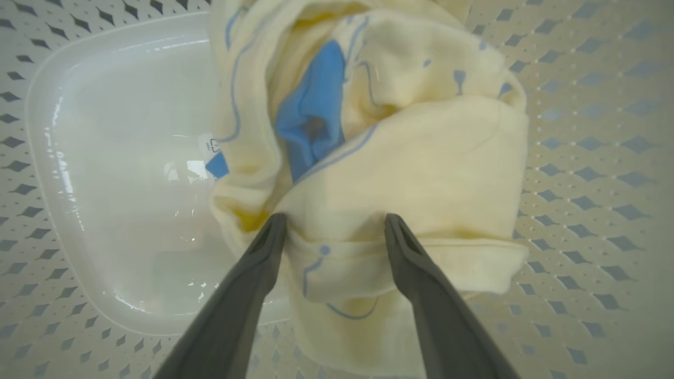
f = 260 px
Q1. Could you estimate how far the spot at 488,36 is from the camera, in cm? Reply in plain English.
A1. Its depth is about 16.8 centimetres.

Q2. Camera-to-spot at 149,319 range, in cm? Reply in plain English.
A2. Close to 16.6 centimetres.

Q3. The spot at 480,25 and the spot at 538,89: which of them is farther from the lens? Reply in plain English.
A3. The spot at 538,89 is further.

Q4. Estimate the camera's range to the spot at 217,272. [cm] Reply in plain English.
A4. It's about 16.7 centimetres away.

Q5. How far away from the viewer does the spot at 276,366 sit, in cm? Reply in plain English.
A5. I'd estimate 14.9 centimetres.

